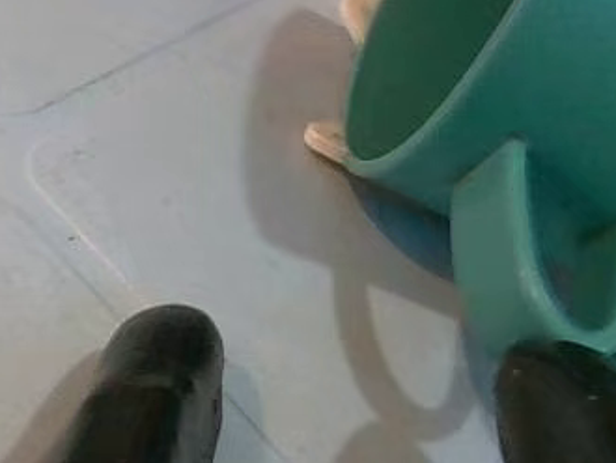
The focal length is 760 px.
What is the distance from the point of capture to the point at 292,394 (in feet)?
0.384

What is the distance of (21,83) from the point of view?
0.442 ft

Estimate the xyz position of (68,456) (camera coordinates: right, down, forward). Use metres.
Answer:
(-0.025, 0.024, 0.076)

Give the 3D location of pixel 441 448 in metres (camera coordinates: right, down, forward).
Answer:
(0.022, 0.037, 0.123)

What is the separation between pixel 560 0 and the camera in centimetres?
9.7

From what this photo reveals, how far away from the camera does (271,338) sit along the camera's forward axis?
122mm

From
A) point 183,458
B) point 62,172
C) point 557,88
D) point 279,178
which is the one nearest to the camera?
point 183,458

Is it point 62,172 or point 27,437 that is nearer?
point 27,437

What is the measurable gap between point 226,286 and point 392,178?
3.3 centimetres

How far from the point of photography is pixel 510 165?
10.6 cm

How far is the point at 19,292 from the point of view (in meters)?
0.108

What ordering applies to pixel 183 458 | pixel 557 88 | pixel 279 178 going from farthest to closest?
1. pixel 279 178
2. pixel 557 88
3. pixel 183 458

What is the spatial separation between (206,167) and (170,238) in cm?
2.0

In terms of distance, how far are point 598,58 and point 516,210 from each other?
0.022m

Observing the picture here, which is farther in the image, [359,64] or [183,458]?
[359,64]

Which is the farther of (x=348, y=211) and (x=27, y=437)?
(x=348, y=211)

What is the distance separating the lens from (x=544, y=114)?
4.12 inches

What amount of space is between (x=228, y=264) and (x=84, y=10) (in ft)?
0.211

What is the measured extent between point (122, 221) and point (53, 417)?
0.038 m

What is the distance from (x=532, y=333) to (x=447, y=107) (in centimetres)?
3.4

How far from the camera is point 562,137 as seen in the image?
0.106 metres

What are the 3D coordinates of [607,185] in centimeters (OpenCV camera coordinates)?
(4.4, -0.7, 11.1)

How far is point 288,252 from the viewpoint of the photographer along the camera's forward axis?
0.136 m
